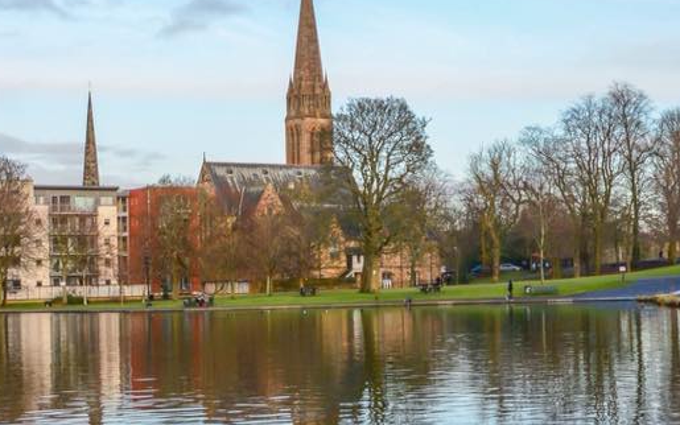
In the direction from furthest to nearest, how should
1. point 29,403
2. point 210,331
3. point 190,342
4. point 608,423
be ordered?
1. point 210,331
2. point 190,342
3. point 29,403
4. point 608,423

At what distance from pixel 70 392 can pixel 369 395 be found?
6.63 meters

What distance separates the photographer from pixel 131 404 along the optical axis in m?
22.2

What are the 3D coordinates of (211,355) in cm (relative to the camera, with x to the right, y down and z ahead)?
(-380, 426, 3550)

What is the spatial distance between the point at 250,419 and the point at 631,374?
33.0 ft

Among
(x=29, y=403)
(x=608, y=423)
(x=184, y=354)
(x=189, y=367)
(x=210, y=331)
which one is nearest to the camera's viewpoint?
(x=608, y=423)

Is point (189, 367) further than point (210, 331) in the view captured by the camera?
No

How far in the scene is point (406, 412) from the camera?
19839mm

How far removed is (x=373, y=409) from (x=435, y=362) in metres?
10.4

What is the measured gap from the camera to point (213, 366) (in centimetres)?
3111

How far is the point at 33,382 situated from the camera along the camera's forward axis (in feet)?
91.8

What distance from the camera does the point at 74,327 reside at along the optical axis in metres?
61.6

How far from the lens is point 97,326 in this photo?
2453 inches

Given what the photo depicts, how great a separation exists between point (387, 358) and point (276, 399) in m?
10.4

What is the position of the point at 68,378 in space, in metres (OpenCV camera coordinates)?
(-6.55, 3.99, 28.84)

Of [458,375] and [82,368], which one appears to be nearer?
[458,375]

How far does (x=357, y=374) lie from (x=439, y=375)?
201 cm

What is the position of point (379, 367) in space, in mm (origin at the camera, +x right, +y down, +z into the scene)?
(972, 3808, 29253)

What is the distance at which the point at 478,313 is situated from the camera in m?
65.6

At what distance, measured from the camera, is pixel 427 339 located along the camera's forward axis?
40657mm

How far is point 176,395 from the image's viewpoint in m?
23.6

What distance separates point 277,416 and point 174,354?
17.6 m

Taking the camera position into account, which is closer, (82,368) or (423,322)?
(82,368)
